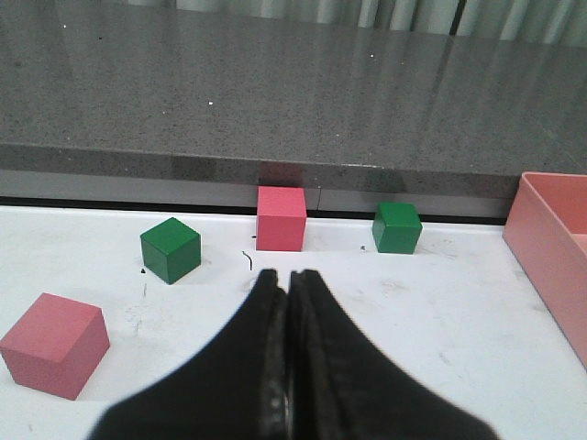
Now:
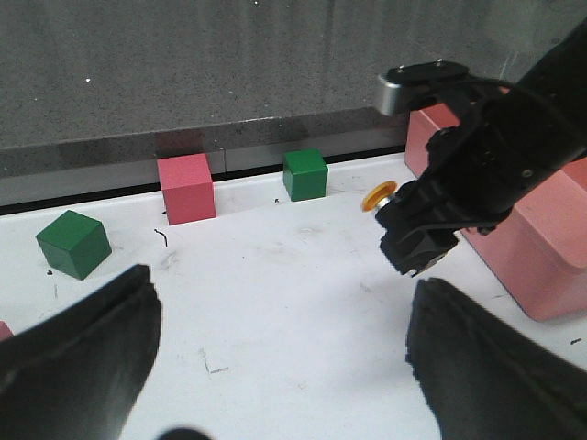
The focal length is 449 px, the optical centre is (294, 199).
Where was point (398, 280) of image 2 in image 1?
[480, 359]
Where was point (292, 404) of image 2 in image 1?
out of view
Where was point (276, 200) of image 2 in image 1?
[362, 247]
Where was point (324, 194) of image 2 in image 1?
[412, 252]
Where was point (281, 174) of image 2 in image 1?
[371, 223]
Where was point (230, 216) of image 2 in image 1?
[315, 254]
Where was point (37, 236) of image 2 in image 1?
[141, 236]
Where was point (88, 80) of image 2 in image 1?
[211, 103]
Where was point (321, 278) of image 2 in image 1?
[399, 337]
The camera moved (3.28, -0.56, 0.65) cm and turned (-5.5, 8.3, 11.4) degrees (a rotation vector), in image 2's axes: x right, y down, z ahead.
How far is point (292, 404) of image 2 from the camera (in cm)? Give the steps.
Match in image 1: out of view, so can't triangulate
Depth by eye ≈ 40.2 cm
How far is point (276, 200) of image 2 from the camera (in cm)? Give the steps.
Match in image 1: (362, 247)
Lens distortion: small
Without the rotation = (362, 247) rotated by (5.5, -8.3, -11.4) degrees = (300, 196)
Shift in x = 300 − 276 = 24 px
Pixels from centre = 300 − 294 = 6 px
Depth = (focal length × move right − pixels from centre × move ahead) ÷ shift = (449 × 3.28 − 6 × 0.65) ÷ 24 = (1472.72 − 3.9) ÷ 24 = 1468.82 ÷ 24 = 61.2 cm
